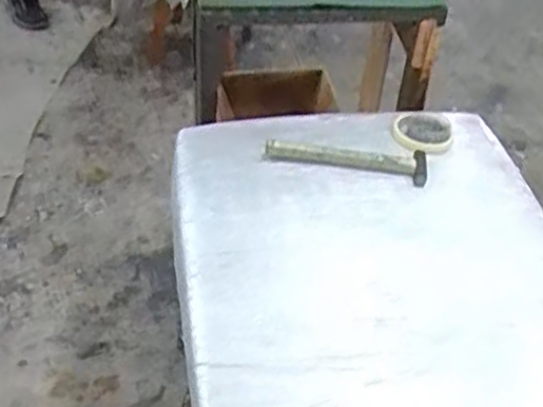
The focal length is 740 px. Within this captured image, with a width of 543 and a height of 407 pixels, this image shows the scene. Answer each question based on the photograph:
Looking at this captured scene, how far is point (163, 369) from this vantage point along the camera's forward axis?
1.618 meters

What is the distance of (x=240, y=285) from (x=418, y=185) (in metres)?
0.304

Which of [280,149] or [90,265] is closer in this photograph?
[280,149]

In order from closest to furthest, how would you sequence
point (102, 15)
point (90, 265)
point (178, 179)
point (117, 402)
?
point (178, 179) < point (117, 402) < point (90, 265) < point (102, 15)

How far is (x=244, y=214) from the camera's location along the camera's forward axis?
1015 millimetres

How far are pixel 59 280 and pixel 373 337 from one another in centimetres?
111.3

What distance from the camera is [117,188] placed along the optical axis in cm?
200.7

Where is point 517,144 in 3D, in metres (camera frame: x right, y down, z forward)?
(0.756, -0.180, 2.300)

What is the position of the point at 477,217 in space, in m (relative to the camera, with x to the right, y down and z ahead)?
(0.286, 0.020, 1.037)

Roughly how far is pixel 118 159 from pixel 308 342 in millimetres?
1431

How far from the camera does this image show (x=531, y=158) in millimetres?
2277

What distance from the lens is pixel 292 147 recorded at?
1.093 metres

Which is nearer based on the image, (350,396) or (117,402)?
(350,396)

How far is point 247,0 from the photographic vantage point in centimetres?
115.5

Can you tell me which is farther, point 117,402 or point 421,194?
point 117,402

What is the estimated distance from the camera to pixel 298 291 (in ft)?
3.092

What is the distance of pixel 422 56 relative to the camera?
4.131 feet

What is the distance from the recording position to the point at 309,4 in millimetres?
1184

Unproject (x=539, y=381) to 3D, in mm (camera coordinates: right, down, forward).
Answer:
(304, 202, 849)

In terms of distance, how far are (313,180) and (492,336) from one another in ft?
1.081

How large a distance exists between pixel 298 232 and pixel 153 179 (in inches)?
42.89

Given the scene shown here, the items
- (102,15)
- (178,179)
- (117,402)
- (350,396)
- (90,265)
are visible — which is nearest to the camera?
(350,396)

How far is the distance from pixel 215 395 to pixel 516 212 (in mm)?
509
